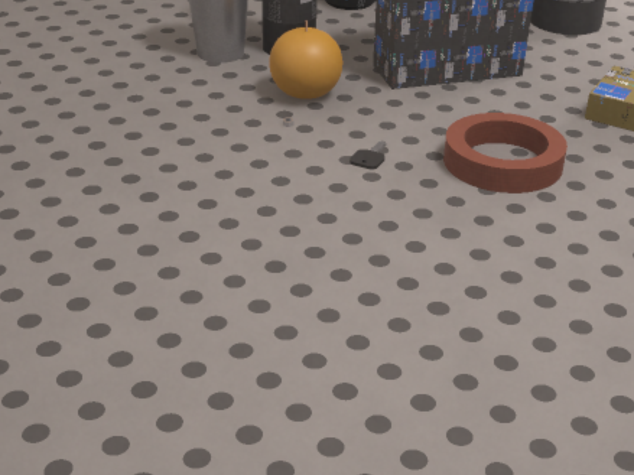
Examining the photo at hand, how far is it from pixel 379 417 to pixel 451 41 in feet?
1.693

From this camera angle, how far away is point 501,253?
0.778m

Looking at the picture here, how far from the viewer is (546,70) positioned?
1.079m

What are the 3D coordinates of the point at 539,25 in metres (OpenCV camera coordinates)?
(0.265, -0.253, 1.178)

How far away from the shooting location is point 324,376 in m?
0.654

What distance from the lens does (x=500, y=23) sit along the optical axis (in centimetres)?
102.1

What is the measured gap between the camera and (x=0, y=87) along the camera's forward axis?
1.016m

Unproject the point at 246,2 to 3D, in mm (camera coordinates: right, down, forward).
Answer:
(-75, -250, 1057)

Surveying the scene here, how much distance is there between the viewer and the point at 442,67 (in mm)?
1031

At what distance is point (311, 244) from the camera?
0.784 meters

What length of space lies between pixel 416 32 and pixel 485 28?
0.251ft

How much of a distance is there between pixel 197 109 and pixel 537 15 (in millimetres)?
449

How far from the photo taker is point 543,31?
117.4cm

